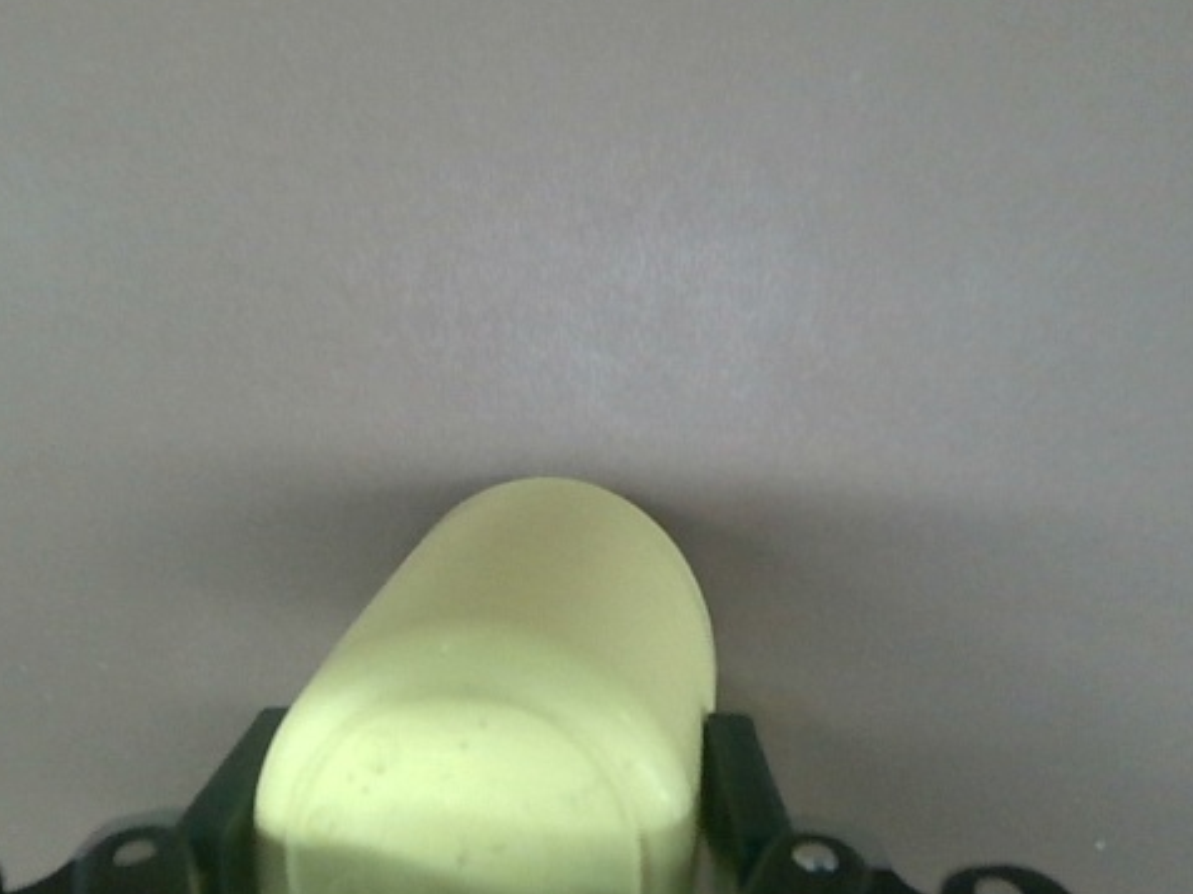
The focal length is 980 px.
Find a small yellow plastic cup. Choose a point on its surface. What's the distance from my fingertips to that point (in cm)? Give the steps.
Where the fingertips would meet: at (512, 762), depth ≈ 16.4 cm
Small yellow plastic cup: at (478, 787), depth ≈ 11.8 cm
Forward = object depth - fingertip depth = 11.8 - 16.4 = -4.6 cm
Right of the fingertips ≈ -0.1 cm
Down from the fingertips ≈ -1.4 cm
Total distance = √(forward² + right² + down²) = √((-4.6)² + (-0.1)² + (-1.4)²) = 4.8 cm
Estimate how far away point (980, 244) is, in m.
0.197
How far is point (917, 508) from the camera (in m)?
0.198
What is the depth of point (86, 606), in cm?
21.4
